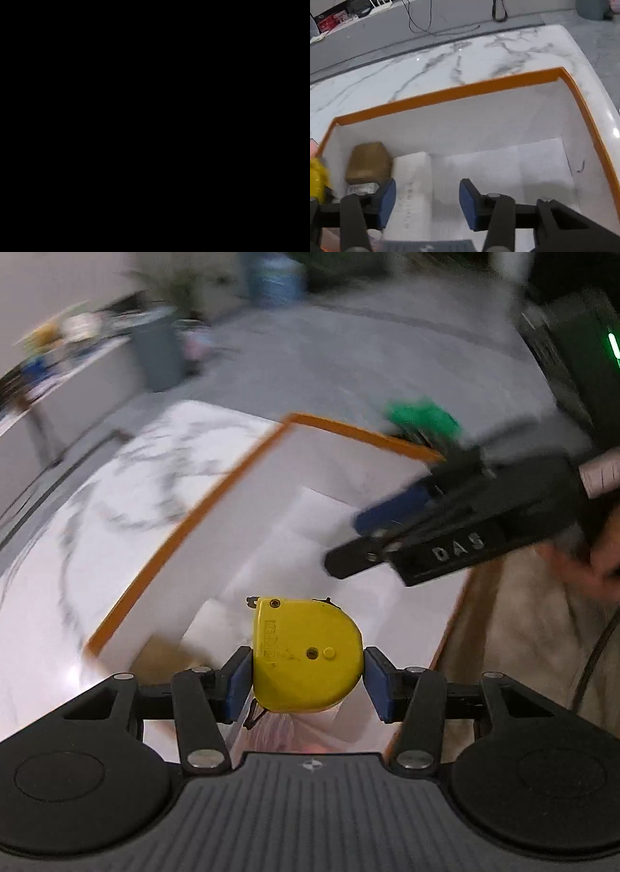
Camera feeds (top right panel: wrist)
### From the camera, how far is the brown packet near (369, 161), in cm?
Approximately 29.0 centimeters.

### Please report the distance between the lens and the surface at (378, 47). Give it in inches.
Maybe 71.3 inches.

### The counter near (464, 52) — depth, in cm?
Around 55.2 centimeters.

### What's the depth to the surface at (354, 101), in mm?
Looks like 533 millimeters.

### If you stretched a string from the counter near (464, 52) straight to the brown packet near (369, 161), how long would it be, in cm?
I get 36.4 centimeters.

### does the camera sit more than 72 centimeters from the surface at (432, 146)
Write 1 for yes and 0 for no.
0

